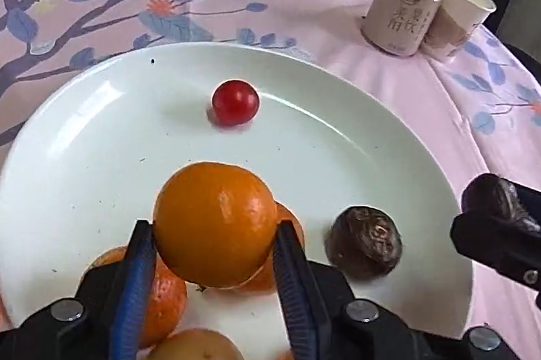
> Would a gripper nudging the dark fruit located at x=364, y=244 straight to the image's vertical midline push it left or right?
left
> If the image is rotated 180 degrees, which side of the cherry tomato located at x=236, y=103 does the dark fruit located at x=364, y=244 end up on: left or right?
left
